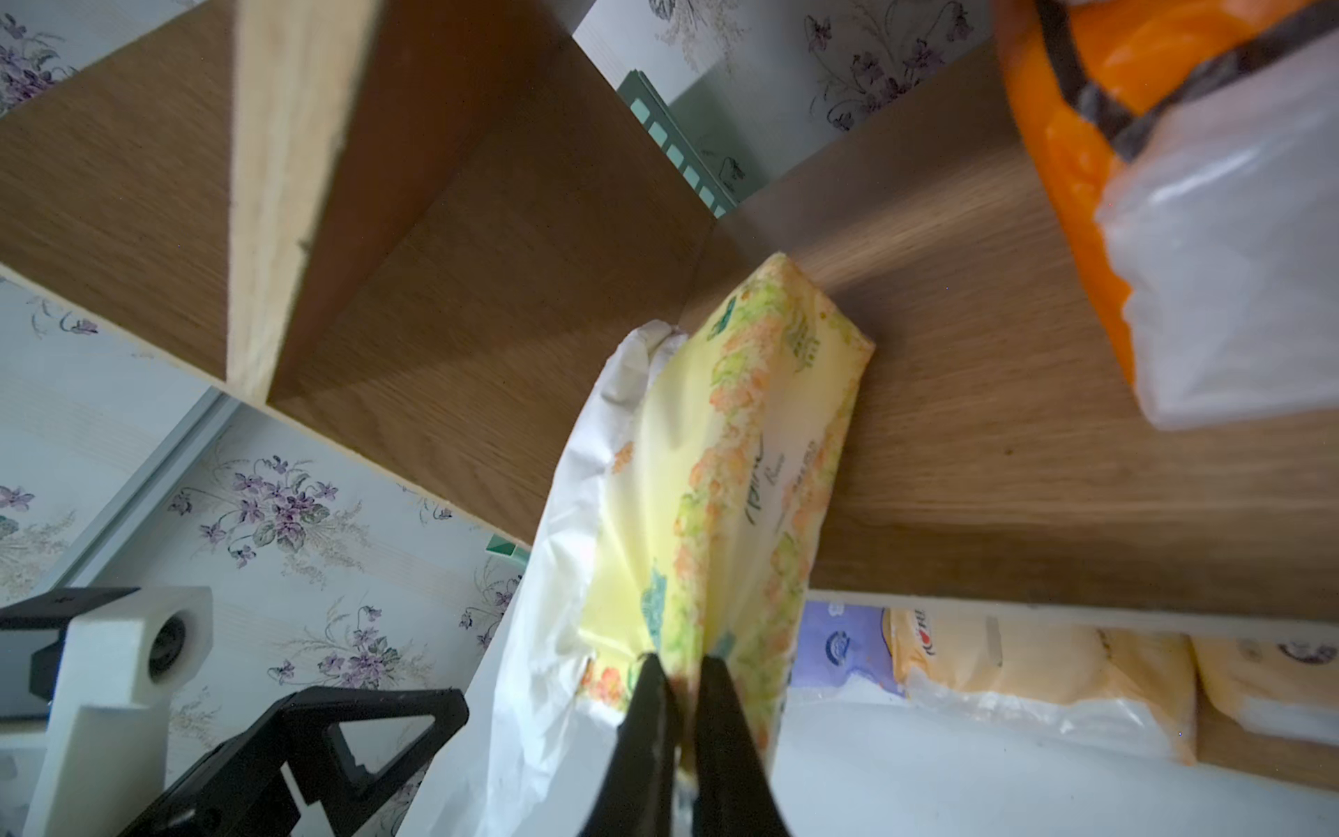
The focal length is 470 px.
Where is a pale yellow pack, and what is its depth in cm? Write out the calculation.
Pixel: (718, 489)
Edge pixels: (672, 682), (780, 255)
Size in the image = sqrt((780 - 672)**2 + (682 - 255)**2) = 440 px
True size ~ 9.4 cm
Distance = focal length * true size / size in the image = 470 * 9.4 / 440 = 10.0 cm
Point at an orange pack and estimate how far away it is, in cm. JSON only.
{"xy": [1104, 62], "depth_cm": 7.5}
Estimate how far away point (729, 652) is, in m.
0.090
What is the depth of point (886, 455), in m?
0.141
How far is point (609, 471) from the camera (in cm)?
12.2
